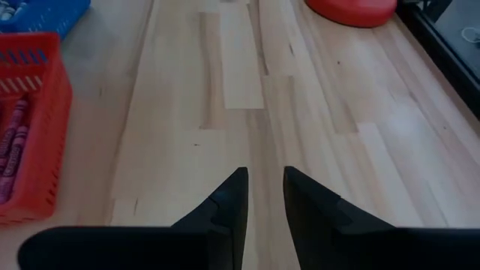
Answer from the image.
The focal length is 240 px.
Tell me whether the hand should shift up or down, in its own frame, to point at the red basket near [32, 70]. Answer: In the gripper's frame, the vertical direction toward the red basket near [32, 70] is up.
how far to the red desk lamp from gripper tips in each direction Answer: From the current fingertip position, the red desk lamp is reached by moving 6.1 in to the right, 3.9 in up and 11.5 in forward.
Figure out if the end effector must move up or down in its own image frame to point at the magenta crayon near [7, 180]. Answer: To aim directly at the magenta crayon near [7, 180], the end effector must shift, in its own camera frame, down.
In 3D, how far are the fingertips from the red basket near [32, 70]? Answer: The straight-line distance between the gripper tips and the red basket is 9.2 in.
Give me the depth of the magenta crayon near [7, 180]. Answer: The camera is separated from the magenta crayon near [7, 180] by 7.1 in.
